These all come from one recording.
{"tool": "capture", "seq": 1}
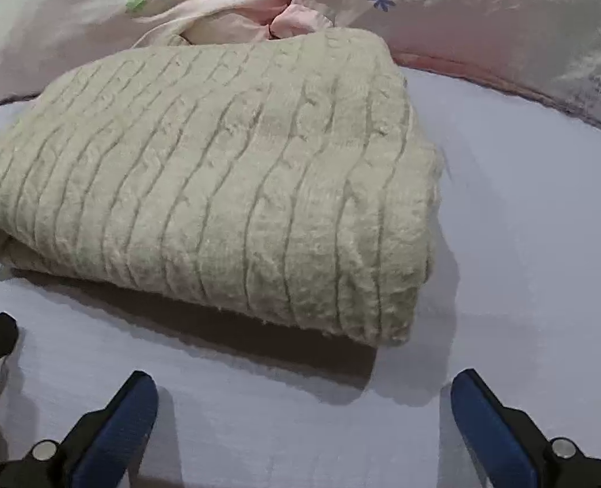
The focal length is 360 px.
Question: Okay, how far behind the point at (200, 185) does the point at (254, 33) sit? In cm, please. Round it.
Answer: about 18 centimeters

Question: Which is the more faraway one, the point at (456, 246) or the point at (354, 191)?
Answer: the point at (456, 246)

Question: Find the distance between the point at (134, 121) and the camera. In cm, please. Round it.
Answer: about 13 centimeters

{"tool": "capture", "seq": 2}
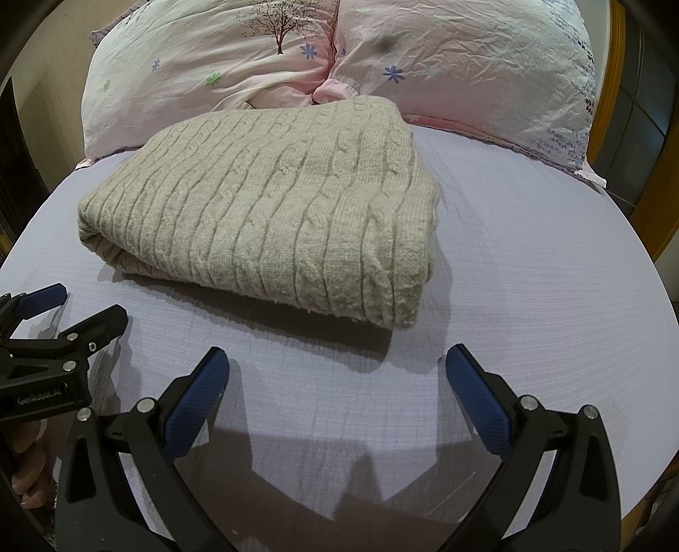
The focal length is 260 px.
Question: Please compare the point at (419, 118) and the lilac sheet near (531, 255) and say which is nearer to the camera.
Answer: the lilac sheet near (531, 255)

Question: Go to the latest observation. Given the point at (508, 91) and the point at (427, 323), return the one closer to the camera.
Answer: the point at (427, 323)

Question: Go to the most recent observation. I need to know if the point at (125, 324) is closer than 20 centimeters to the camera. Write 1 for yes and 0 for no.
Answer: 1

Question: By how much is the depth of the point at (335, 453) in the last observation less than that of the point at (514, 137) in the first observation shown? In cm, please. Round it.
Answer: 16 centimeters

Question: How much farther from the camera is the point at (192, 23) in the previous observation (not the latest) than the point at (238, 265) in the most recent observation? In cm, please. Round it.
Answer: 17 centimeters

